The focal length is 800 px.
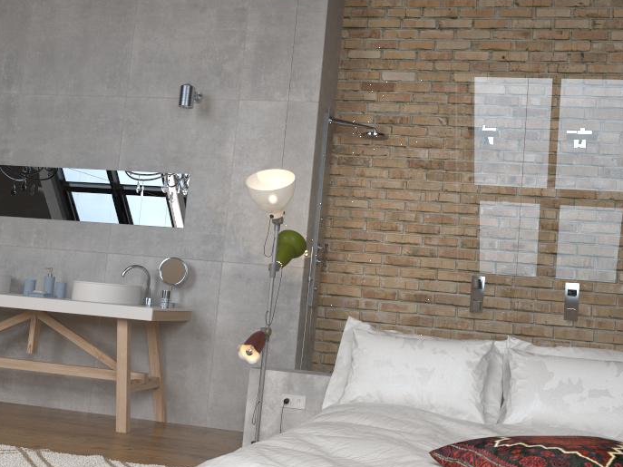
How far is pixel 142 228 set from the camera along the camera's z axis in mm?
5724

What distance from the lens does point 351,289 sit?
15.1ft

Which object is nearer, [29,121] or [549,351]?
[549,351]

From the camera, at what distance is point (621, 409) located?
3.55 meters

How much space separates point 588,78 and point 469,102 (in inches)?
26.2

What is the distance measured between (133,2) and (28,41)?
88 cm

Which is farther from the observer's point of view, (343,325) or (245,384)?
(245,384)

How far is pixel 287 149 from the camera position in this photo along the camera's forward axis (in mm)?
4808

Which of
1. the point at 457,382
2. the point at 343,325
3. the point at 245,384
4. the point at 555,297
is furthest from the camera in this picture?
the point at 245,384

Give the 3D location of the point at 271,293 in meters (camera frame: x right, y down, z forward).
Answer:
(-0.21, 0.32, 4.36)

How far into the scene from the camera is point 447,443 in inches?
125

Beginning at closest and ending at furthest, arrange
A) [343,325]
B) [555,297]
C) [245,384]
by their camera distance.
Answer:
[555,297] → [343,325] → [245,384]

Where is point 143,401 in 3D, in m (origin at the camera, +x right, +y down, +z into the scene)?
(-1.13, 1.14, 5.59)

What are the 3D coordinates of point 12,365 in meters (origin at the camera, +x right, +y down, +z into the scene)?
(-2.00, 0.89, 5.58)

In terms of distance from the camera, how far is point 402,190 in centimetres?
459

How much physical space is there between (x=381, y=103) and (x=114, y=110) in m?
2.19

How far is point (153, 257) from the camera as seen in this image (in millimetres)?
5675

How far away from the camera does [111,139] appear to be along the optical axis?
5.86m

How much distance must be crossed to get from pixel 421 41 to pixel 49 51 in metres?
2.97

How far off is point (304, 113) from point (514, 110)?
124cm

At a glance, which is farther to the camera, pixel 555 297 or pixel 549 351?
pixel 555 297

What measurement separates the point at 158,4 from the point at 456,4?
2.35 metres

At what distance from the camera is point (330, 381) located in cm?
416
